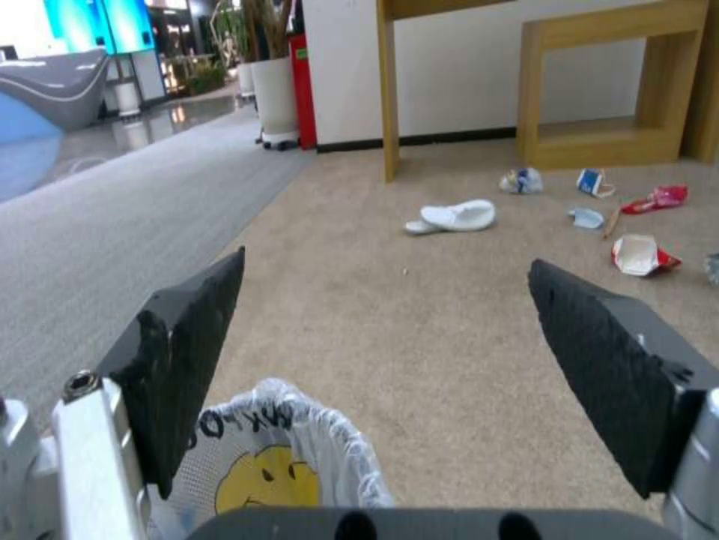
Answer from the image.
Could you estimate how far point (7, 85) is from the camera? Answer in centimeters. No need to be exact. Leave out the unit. 490
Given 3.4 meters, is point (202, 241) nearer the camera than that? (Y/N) Y.
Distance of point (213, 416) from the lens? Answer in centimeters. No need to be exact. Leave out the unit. 36
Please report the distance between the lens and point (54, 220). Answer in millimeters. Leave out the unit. 1975
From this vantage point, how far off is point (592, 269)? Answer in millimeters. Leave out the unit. 972
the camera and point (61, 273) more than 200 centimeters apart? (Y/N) N.
